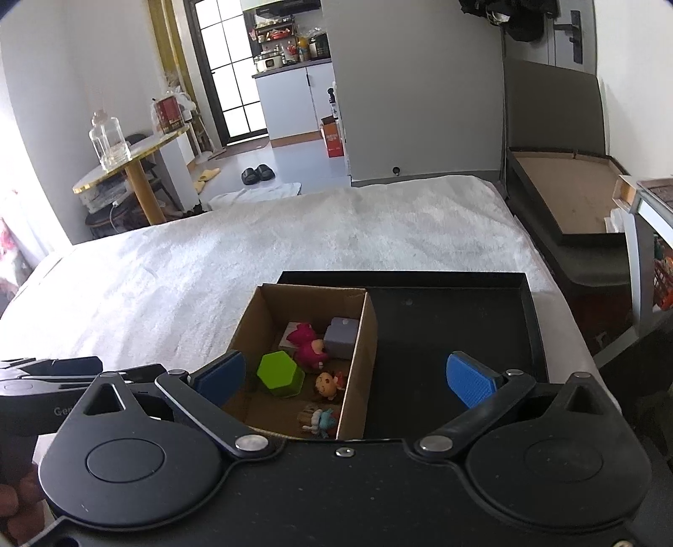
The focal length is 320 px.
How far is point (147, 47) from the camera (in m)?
1.439
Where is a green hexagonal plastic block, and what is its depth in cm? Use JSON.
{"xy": [281, 375], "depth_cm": 36.0}
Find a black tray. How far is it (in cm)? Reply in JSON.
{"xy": [532, 320], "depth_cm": 38.8}
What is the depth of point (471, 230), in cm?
60.0
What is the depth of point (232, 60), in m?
2.498
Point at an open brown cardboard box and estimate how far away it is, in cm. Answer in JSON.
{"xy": [362, 337], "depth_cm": 34.4}
